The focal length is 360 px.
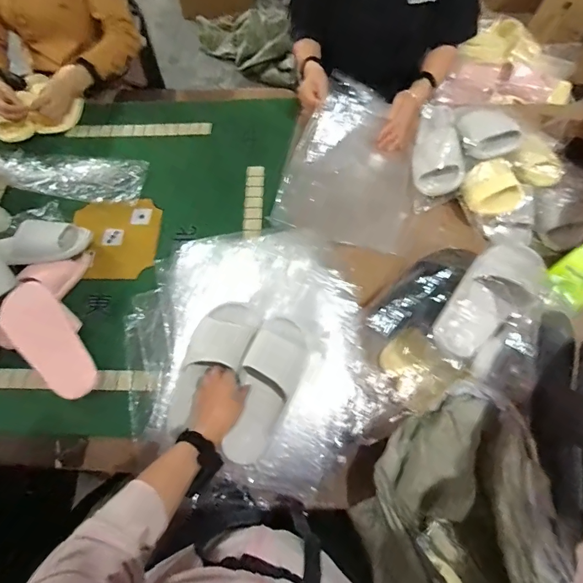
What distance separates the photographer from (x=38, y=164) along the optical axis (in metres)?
0.897

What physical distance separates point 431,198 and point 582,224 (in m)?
0.289

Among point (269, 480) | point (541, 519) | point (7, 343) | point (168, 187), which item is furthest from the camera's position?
point (168, 187)

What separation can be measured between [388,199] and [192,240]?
46.3 cm

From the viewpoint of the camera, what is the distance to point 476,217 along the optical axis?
77.5cm

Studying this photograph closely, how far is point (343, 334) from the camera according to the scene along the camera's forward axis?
716 mm

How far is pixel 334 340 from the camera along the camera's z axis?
0.712 meters

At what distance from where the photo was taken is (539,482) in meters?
0.519

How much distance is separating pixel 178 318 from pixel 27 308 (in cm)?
30.0

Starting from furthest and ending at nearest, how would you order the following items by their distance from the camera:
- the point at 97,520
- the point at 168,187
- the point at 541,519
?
the point at 168,187 → the point at 541,519 → the point at 97,520

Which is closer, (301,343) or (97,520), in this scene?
(97,520)

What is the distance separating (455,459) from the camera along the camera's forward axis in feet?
1.791

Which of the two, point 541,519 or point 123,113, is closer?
point 541,519

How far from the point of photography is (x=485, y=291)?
1.925ft

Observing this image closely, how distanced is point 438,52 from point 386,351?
29.95 inches

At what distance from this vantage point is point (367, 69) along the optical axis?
0.984 meters

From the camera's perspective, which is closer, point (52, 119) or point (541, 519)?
point (541, 519)

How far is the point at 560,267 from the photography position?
2.242 ft

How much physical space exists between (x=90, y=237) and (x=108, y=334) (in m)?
0.226

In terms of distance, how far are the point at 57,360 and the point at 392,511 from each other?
0.738m

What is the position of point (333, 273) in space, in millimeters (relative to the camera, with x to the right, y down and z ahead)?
(88, -39, 765)

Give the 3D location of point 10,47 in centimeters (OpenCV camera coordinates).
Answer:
(-79.0, -68.8, 101.7)

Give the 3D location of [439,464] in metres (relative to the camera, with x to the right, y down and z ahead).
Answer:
(0.227, 0.265, 0.554)
